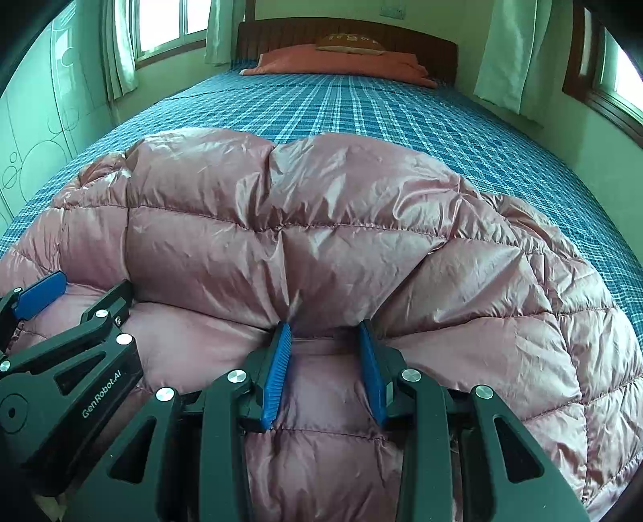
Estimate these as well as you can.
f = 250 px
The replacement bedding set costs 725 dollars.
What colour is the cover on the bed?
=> The bed cover is blue with white.
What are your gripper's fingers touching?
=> They are gripping a puffy, quilted piece of fabric.
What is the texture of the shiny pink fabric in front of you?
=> Puffy and quilted, with stitched seams
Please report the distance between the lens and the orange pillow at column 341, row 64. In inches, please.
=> 36 inches.
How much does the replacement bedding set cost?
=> 725 dollars
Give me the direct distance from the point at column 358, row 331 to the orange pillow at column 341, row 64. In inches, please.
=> 51 inches.
